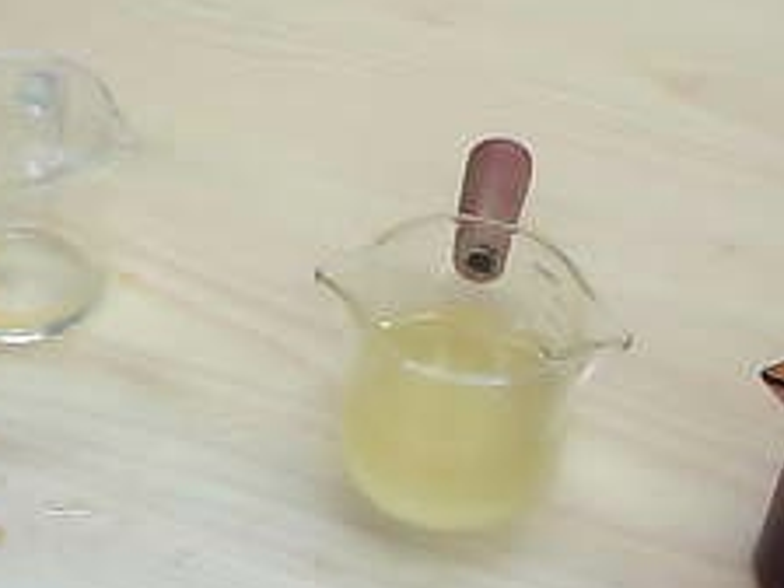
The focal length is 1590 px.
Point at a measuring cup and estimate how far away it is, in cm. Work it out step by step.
Location: (470, 365)
Endpoints: (457, 215), (506, 519)
Span in pixels = √((506 − 457)² + (519 − 215)²) = 308 px
Real span ≈ 8.1 cm
Depth = focal length × real span / span in pixels = 1590 × 8.1 / 308 = 41.8 cm
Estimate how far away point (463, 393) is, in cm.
37.8
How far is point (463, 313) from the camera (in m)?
0.42
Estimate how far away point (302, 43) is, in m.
0.56
